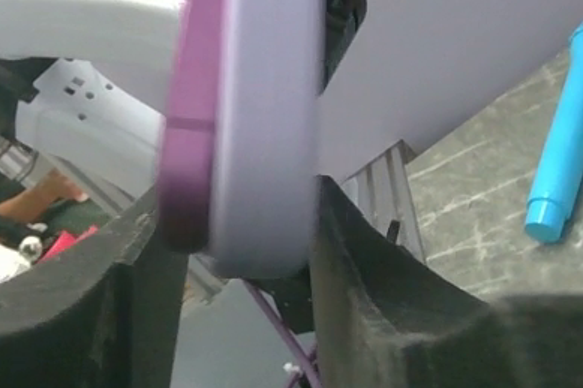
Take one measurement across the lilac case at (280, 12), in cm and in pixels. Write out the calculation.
True size ≈ 1.3 cm
Edge pixels: (222, 8), (322, 15)
Size in pixels = √((322 - 222)² + (15 - 8)²) = 100 px
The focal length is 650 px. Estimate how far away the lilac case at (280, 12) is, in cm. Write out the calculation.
Distance = focal length × true size / size in pixels = 650 × 1.3 / 100 = 8.4 cm
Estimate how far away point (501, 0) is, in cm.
68.8
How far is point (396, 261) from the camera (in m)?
0.092
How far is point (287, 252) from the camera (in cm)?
8.6
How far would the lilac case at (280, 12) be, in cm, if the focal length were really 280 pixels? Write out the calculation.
Distance = focal length × true size / size in pixels = 280 × 1.3 / 100 = 3.6 cm
